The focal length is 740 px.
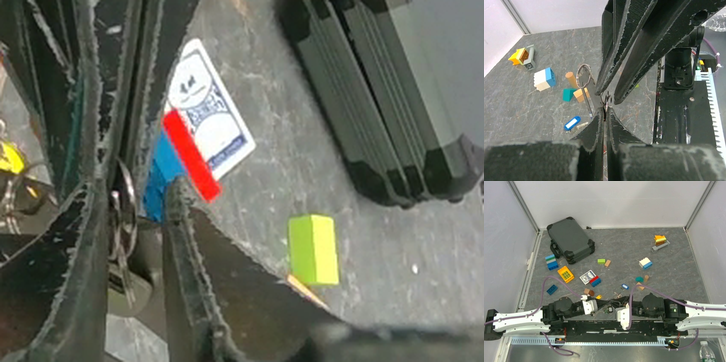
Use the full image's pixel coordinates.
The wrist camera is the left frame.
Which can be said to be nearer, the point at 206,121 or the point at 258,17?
the point at 206,121

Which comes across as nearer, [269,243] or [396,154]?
[269,243]

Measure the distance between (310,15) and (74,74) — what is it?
471 mm

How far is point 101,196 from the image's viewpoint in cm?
13.2

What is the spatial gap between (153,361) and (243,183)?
15.4 centimetres

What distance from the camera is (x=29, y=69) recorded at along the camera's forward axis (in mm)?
169

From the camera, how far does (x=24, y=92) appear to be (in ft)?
0.555

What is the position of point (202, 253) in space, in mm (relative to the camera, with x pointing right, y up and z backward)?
(-6, -10, -103)

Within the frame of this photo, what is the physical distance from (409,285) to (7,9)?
57.4 cm

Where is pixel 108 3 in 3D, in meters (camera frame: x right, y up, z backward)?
(-0.025, 0.033, -0.135)

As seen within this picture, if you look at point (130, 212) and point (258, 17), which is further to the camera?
point (258, 17)

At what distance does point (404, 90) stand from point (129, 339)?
287 mm

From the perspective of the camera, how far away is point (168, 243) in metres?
0.117

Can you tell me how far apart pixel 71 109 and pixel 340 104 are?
48.0 cm

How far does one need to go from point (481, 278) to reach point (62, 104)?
27.43 inches

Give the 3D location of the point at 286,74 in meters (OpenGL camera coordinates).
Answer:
(0.036, 0.090, -0.623)

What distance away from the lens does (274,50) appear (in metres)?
0.616

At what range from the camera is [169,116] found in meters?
0.470

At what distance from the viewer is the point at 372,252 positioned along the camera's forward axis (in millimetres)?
659

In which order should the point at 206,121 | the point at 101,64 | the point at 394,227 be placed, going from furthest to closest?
1. the point at 394,227
2. the point at 206,121
3. the point at 101,64

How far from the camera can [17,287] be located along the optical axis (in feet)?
0.289

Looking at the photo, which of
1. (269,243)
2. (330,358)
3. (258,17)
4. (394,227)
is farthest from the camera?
(394,227)

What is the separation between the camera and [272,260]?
56.2 cm
